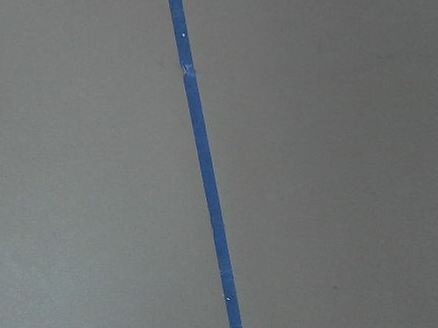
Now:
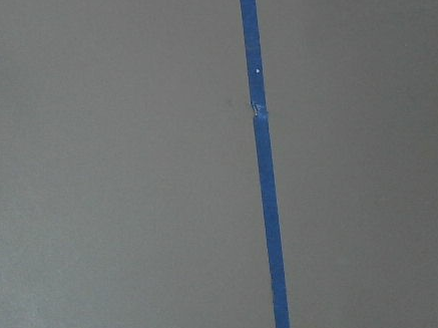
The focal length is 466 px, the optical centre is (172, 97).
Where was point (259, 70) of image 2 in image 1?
[184, 34]
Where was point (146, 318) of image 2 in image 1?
[105, 257]
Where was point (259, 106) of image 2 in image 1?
[187, 66]
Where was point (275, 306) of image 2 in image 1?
[215, 239]
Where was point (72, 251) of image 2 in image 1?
[38, 203]
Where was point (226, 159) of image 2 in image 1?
[162, 114]
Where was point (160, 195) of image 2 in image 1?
[109, 148]
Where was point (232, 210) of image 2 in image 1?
[171, 157]
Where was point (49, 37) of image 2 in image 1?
[4, 18]
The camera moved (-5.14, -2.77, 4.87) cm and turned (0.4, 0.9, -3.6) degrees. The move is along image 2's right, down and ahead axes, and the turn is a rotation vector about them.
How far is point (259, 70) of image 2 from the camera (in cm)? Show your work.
In image 1: (184, 34)
Lens distortion: small
Corrected for the turn = (184, 34) rotated by (-0.4, -0.9, 3.6) degrees = (180, 38)
Shift in x = 180 - 259 = -79 px
Pixels from centre = 180 - 172 = 8 px
Depth = (focal length * move right - pixels from centre * move ahead) / shift = (466 * (-5.14) - 8 * 4.87) / (-79) = (-2395.24 - 38.96) / (-79) = -2434.2 / (-79) = 30.8 cm
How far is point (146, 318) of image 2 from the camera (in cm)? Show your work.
In image 1: (105, 257)
Lens distortion: small
Corrected for the turn = (105, 257) rotated by (-0.4, -0.9, 3.6) degrees = (87, 256)
Shift in y = 256 - 318 = -62 px
Pixels from centre = 256 - 97 = 159 px
Depth = (focal length * move down - pixels from centre * move ahead) / shift = (466 * (-2.77) - 159 * 4.87) / (-62) = (-1290.82 - 774.33) / (-62) = -2065.15 / (-62) = 33.3 cm
